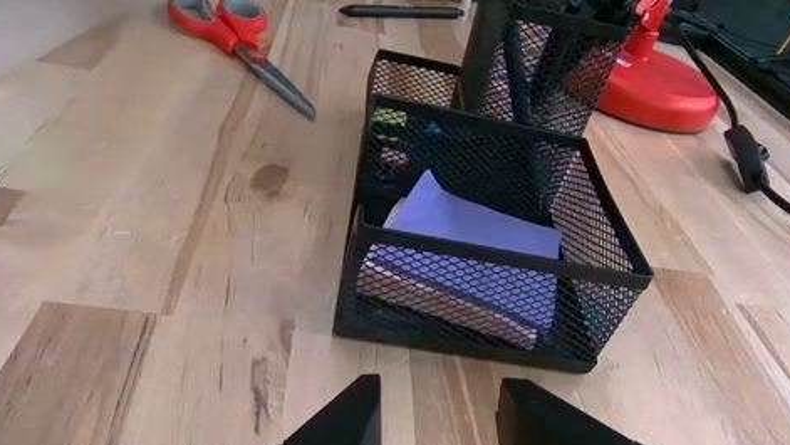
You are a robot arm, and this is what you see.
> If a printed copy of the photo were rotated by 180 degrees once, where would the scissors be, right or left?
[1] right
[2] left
[1] right
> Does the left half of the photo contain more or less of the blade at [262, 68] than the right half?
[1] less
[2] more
[2] more
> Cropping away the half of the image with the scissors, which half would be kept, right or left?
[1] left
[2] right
[2] right
